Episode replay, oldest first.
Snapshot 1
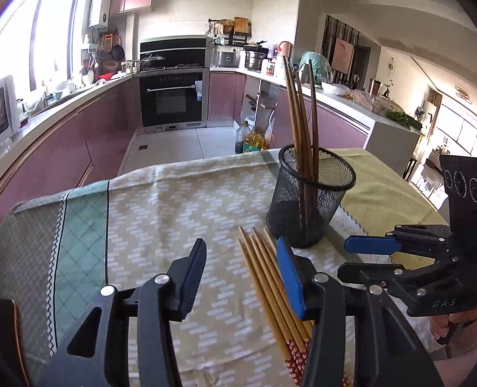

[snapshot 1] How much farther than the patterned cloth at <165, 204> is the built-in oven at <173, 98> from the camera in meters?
roughly 1.751 m
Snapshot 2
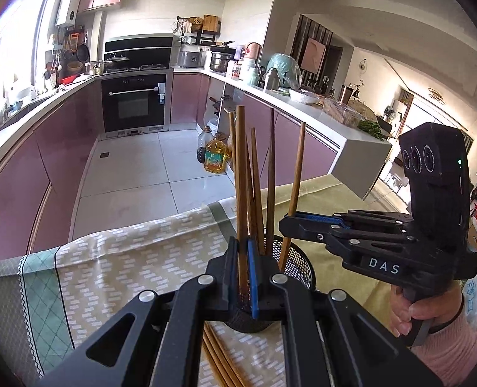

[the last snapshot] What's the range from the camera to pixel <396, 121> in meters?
roughly 4.280 m
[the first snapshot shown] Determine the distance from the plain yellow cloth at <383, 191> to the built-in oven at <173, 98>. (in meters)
roughly 2.297 m
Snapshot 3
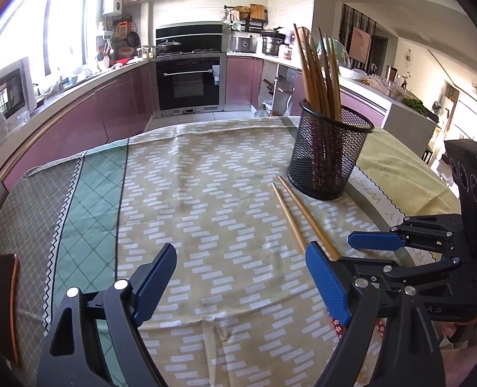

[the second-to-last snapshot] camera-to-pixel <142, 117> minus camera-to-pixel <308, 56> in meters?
roughly -0.889 m
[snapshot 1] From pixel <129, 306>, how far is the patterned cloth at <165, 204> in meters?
roughly 0.199 m
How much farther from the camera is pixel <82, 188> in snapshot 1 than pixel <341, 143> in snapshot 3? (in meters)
0.073 m
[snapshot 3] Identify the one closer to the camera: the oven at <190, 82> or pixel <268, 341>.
pixel <268, 341>
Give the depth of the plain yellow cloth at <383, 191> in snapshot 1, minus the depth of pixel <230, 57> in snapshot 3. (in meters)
-1.513 m
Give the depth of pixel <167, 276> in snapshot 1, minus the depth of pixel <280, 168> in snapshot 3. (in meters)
-0.176 m
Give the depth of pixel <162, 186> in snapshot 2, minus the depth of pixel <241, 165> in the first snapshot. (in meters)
1.130 m
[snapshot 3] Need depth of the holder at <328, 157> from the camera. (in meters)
roughly 0.180 m
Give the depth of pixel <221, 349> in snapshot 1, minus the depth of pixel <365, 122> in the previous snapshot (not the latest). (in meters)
-0.740 m
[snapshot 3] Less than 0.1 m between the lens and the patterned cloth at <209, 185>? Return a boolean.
false
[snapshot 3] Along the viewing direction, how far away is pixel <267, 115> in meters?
roughly 1.674 m
